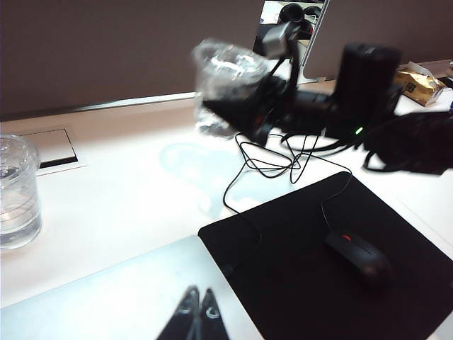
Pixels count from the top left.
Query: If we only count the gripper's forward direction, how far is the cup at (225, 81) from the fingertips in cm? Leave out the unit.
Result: 32
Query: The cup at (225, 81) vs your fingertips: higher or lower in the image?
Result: higher
